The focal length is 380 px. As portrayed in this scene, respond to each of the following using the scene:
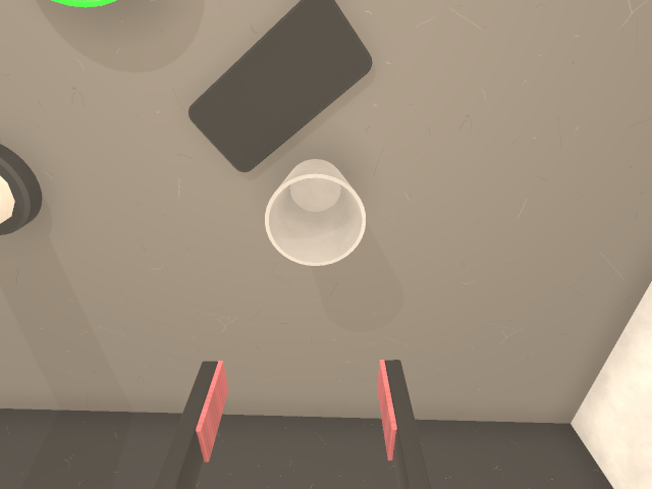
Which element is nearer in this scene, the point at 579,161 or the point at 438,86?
the point at 438,86

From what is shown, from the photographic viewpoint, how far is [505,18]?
0.989 ft

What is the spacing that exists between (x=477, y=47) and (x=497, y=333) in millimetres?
318

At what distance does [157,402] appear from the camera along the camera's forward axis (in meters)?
0.501

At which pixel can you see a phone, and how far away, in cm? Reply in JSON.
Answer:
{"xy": [281, 83], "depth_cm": 31.2}

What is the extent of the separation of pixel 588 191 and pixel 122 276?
485 millimetres

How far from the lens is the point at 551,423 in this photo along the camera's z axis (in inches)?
21.22

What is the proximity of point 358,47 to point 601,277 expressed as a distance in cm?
36.2

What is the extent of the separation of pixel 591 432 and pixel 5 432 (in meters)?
0.750

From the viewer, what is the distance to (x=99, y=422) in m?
0.491

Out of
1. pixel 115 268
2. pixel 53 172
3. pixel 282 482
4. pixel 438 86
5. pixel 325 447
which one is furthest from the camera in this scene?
pixel 325 447

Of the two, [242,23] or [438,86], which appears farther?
[438,86]

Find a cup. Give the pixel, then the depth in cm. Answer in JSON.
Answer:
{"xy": [315, 215], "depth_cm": 36.7}

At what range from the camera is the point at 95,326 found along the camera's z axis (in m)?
0.438

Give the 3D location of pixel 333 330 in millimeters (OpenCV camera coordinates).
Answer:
(9, 102, 449)

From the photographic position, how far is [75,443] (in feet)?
1.523

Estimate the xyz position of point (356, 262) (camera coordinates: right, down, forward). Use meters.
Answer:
(0.032, 0.019, 0.405)

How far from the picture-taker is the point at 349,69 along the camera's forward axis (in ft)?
1.013

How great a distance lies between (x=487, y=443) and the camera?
1.653ft
